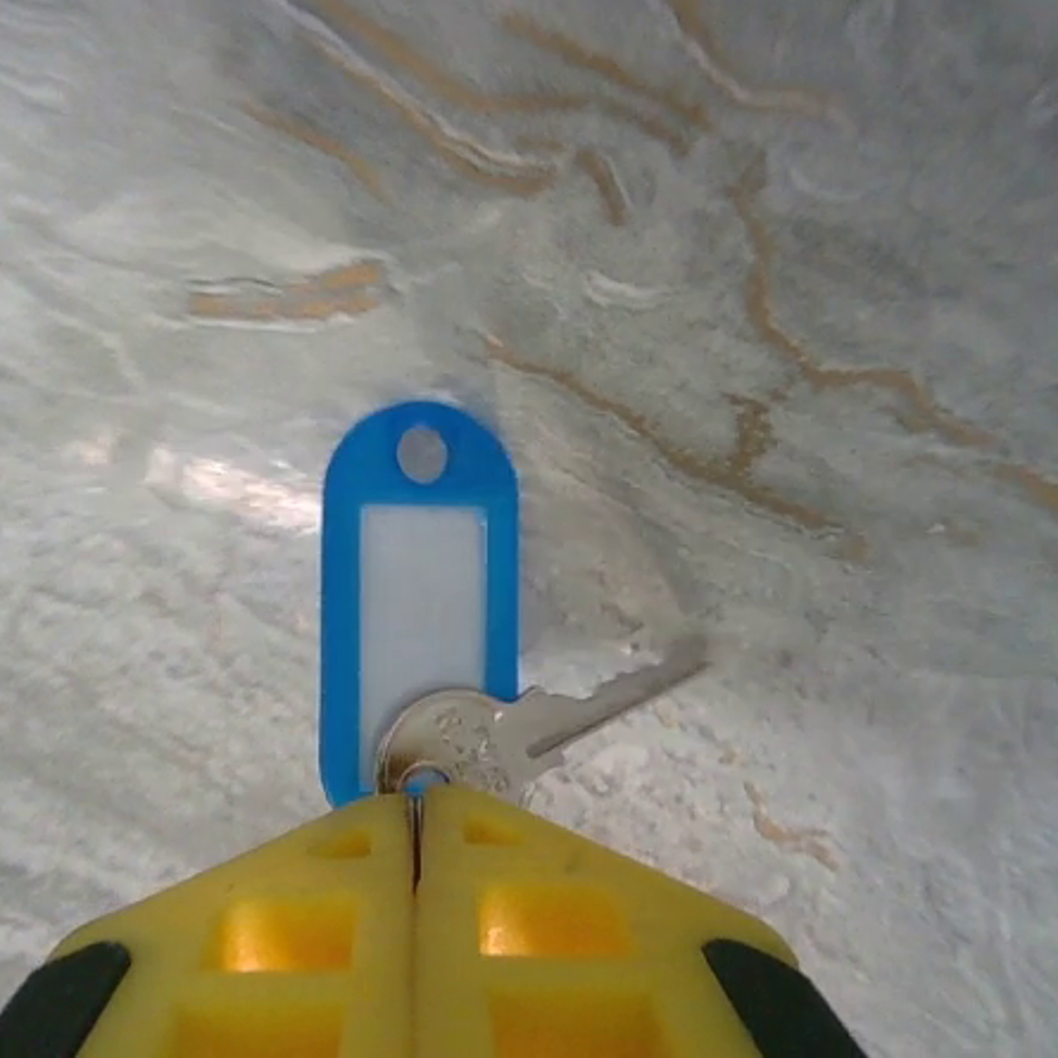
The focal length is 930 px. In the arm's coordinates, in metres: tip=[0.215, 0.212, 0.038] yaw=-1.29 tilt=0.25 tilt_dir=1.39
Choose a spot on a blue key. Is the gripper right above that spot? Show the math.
Blue key: pixel (419, 571)
Where the gripper would land: (451, 722)
Error right in the picture ≈ -0.005 m
Error up in the picture ≈ 0.019 m
Picture right, in the arm's axes = (cos(yaw), sin(yaw)) = (cos(-1.29), sin(-1.29)) = (0.277, -0.961)
Picture up, in the arm's axes = (-sin(yaw), cos(yaw)) = (0.961, 0.277)
Move = error right · picture right + error up · picture up = -0.005 · (0.277, -0.961) + 0.019 · (0.961, 0.277) = (0.017, 0.010) m
New position = tip + move = (0.215, 0.212) + (0.017, 0.010) = (0.232, 0.222) m
Distance to move = √(0.017² + 0.010²) = 0.01972 m
Lined up (within 0.02 m)? 0.01972 < 0.02, so yes
